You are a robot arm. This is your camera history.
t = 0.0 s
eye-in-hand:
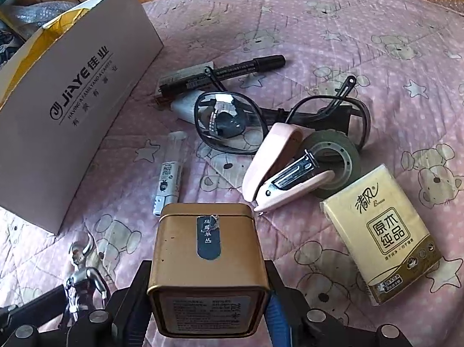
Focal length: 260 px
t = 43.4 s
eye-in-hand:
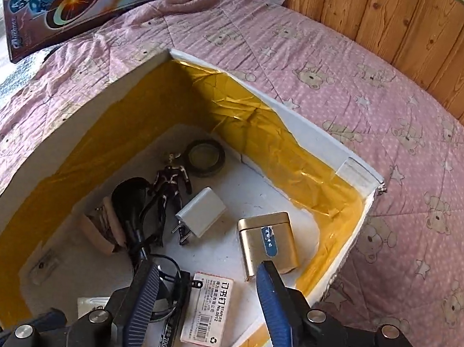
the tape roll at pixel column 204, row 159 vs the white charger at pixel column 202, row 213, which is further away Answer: The tape roll is the more distant one.
